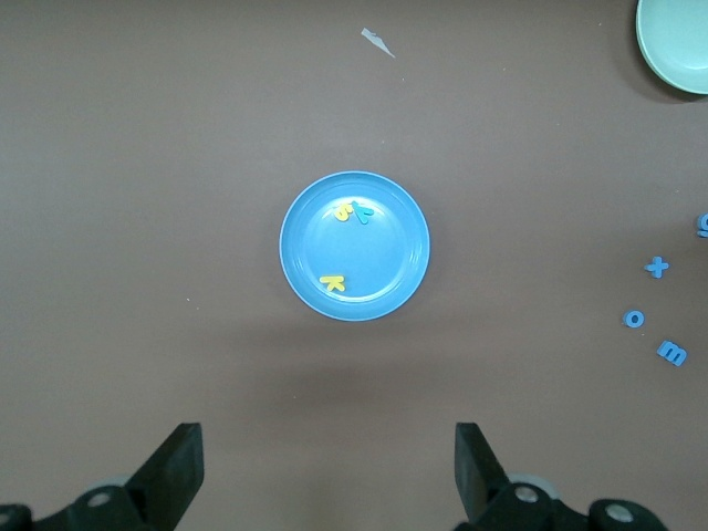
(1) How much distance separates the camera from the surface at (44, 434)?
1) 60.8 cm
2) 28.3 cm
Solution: 1
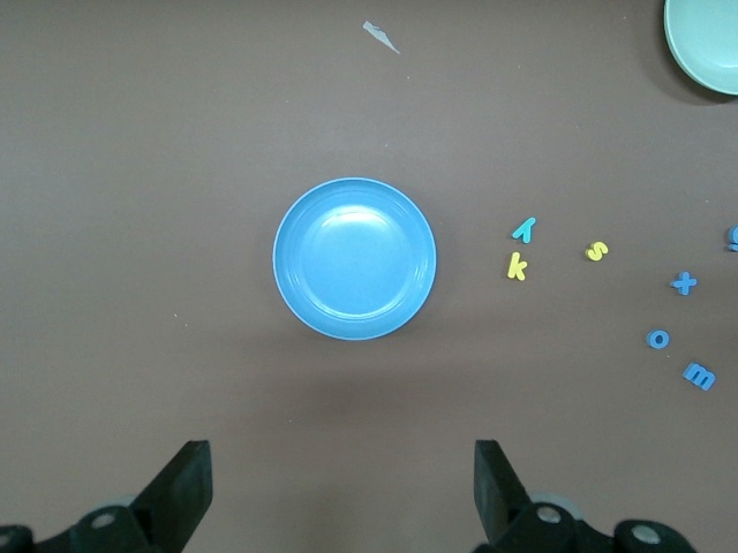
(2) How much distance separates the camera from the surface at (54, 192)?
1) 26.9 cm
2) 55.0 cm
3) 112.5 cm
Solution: 2
